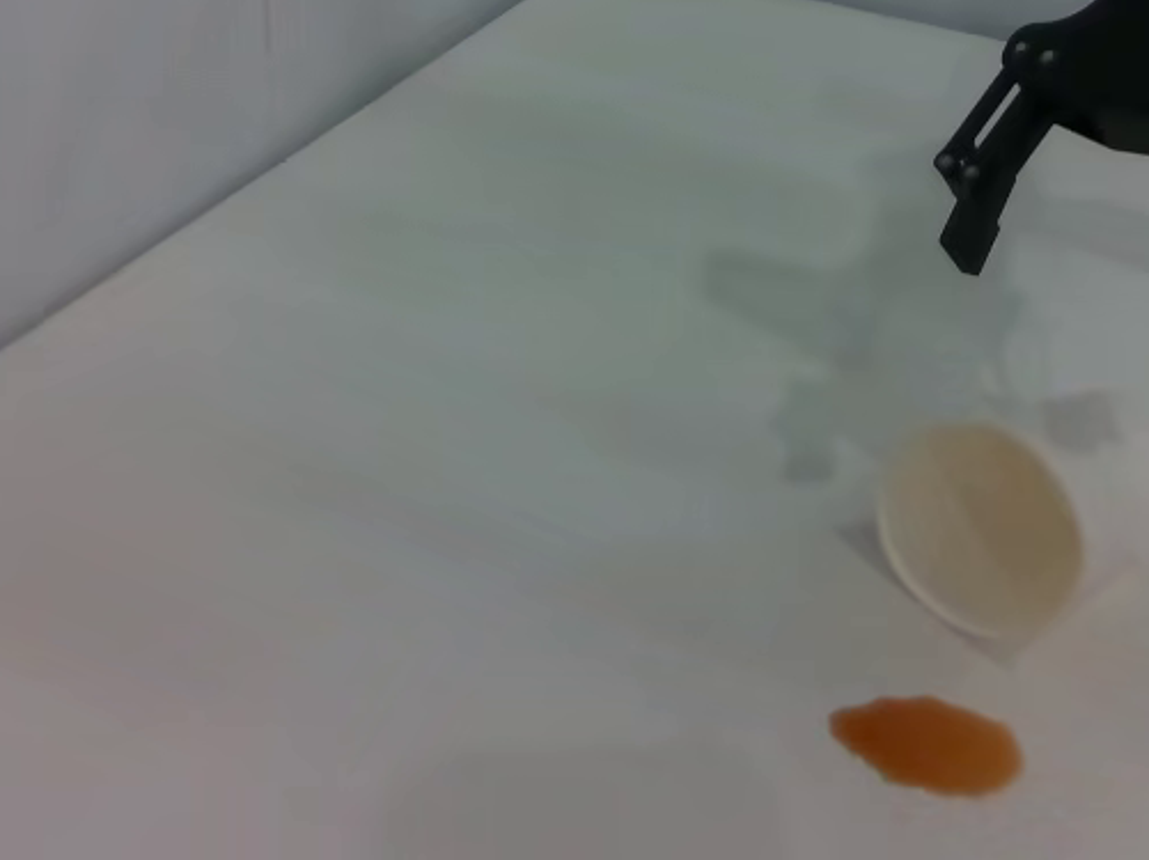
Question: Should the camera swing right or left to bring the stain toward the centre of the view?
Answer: Right

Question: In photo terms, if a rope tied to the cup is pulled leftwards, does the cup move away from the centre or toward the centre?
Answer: Toward the centre

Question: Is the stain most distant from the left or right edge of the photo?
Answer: Left

